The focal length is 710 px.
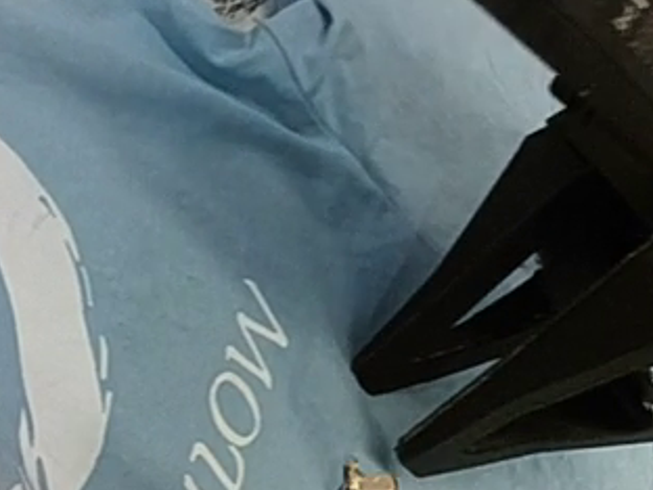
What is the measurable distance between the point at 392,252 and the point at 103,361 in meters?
0.094

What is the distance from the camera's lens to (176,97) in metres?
0.180

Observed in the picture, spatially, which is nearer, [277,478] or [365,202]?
[277,478]

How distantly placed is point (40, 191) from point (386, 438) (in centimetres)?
10.7

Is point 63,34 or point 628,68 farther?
point 63,34

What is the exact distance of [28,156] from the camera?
0.151m

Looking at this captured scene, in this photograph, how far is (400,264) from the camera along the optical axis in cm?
20.8

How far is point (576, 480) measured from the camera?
221mm

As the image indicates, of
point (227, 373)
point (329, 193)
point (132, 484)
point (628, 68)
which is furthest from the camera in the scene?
point (329, 193)

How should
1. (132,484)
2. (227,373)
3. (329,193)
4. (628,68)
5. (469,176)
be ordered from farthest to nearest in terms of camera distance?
(469,176) > (329,193) > (227,373) > (132,484) > (628,68)

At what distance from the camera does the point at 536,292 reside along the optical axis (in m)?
0.188

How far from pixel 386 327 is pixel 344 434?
30 millimetres

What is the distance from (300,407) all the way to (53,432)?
0.202 feet

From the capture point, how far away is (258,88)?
0.193 metres

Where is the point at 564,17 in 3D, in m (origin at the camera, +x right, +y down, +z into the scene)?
(0.032, -0.030, 0.088)

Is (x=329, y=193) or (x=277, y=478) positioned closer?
(x=277, y=478)

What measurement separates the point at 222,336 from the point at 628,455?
17.4 cm

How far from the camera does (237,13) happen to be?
209 mm

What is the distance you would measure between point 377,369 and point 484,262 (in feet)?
0.130

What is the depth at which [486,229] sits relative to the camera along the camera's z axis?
16.9 cm

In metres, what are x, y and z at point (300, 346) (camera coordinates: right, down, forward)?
(-0.007, 0.026, 0.178)

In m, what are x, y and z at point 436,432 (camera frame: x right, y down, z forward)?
(0.026, 0.045, 0.164)

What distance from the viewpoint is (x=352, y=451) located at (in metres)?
0.176
